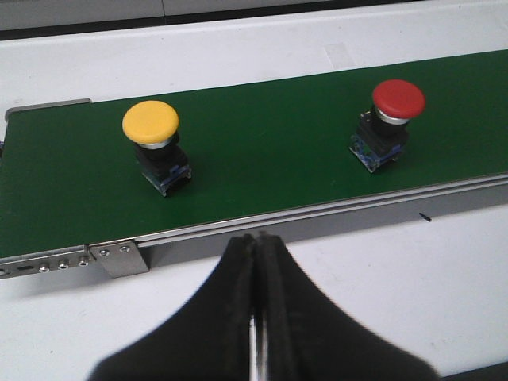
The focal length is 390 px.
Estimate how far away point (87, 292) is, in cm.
34.8
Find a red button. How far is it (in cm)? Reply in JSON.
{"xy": [398, 97], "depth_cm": 29.2}
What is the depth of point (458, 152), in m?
0.356
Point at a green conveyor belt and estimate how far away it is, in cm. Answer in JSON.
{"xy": [265, 143], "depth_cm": 35.7}
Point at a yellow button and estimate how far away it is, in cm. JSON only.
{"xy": [151, 122], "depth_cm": 26.6}
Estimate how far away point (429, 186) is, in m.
0.336
